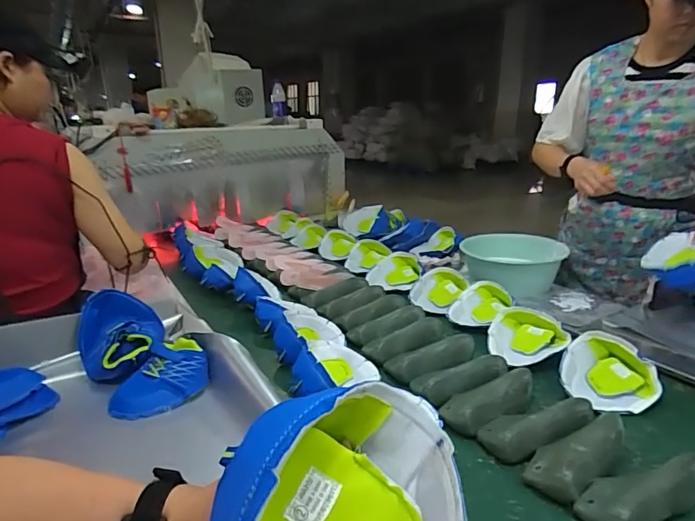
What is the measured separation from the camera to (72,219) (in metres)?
1.024

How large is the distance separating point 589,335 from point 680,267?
274 mm

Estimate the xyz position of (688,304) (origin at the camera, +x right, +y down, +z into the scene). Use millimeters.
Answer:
(918, 120, 1294)

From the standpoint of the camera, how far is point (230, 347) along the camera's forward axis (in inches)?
35.89

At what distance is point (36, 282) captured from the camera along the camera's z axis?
0.998m

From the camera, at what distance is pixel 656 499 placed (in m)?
0.641

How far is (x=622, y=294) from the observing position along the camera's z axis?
4.796 feet

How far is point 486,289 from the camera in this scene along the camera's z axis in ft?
4.429

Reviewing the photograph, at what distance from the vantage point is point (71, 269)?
1.082 metres

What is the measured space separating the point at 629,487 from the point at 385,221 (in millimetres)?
1577

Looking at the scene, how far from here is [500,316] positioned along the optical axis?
3.955 ft

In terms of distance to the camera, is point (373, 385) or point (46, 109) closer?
point (373, 385)

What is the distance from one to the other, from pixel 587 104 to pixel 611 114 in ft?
0.254

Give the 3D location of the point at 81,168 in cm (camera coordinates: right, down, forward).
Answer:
(-59.3, -20.4, 102.1)

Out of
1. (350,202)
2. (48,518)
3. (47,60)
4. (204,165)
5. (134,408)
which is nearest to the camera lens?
(48,518)

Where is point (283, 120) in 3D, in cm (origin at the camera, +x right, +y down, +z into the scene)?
(-32.1, -69.8, 234.4)

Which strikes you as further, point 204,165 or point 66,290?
point 204,165

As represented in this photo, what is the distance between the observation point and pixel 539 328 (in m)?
1.152

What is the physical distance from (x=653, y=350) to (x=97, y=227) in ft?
4.418

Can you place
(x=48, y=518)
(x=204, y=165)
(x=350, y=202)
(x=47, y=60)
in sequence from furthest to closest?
1. (x=350, y=202)
2. (x=204, y=165)
3. (x=47, y=60)
4. (x=48, y=518)

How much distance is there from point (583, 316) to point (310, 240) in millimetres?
1120

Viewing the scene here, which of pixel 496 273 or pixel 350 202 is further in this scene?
pixel 350 202

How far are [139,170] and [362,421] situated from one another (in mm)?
1924
